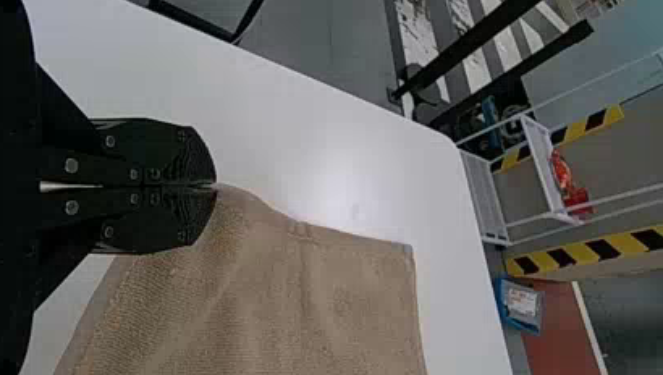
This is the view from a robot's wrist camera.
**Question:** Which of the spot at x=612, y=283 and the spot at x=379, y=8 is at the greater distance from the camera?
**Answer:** The spot at x=612, y=283

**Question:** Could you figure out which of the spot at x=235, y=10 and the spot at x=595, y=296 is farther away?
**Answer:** The spot at x=595, y=296

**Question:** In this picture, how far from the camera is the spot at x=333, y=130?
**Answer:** 0.4 m

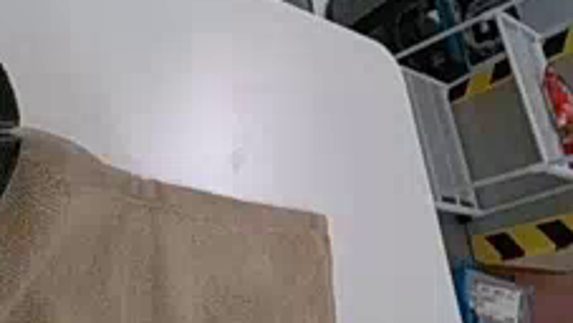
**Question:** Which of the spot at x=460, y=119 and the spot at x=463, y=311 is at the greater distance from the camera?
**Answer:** The spot at x=460, y=119

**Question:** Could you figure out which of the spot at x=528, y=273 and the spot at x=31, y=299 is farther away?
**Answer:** The spot at x=528, y=273

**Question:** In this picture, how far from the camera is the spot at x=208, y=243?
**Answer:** 0.3 m

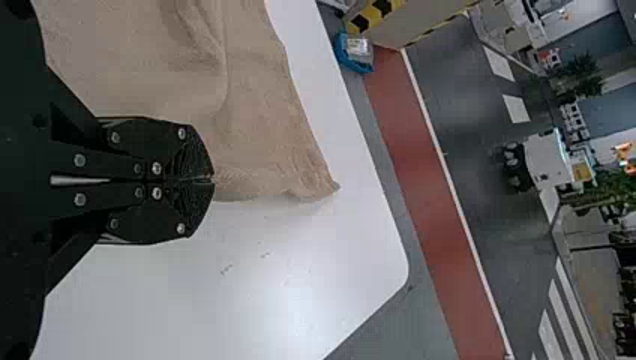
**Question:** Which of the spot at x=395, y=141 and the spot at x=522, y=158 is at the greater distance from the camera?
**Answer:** The spot at x=522, y=158

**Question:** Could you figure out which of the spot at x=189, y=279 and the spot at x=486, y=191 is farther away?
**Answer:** The spot at x=486, y=191

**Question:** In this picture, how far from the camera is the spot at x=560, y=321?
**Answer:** 4.1 m

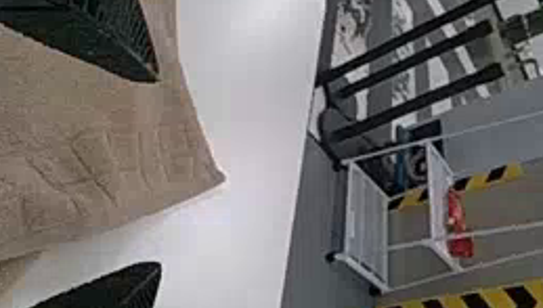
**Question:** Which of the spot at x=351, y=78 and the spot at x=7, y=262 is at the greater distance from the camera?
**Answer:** The spot at x=351, y=78

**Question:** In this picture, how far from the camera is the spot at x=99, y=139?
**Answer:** 0.4 m

